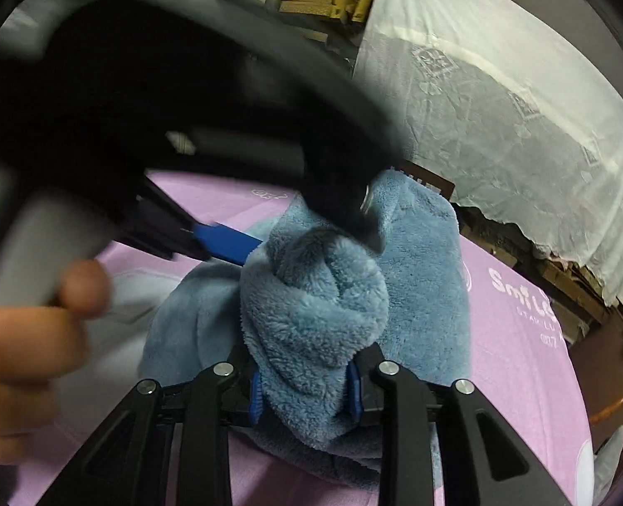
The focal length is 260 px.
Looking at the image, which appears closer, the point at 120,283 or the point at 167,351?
the point at 167,351

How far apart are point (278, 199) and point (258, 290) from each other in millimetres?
325

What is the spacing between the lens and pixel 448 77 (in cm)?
71.7

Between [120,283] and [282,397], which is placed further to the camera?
[120,283]

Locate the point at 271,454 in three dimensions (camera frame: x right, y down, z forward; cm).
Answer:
(-2.2, 11.5, 11.0)

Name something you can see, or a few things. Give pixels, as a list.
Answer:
- table cover [514, 360]

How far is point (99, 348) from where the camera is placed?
11.5 centimetres

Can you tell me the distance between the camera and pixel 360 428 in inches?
2.98

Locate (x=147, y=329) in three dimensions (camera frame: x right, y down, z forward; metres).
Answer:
(-0.114, 0.053, 0.144)

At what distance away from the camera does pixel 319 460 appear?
9.7 centimetres

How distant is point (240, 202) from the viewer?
351 mm

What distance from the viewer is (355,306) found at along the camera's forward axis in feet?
0.277

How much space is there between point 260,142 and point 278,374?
2.87 inches

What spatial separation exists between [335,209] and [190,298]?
9.7 centimetres

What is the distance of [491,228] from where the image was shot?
93.9 cm

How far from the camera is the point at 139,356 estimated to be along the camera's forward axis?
0.412 feet

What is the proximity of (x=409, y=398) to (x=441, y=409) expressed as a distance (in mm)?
18

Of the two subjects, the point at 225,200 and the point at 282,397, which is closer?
the point at 282,397
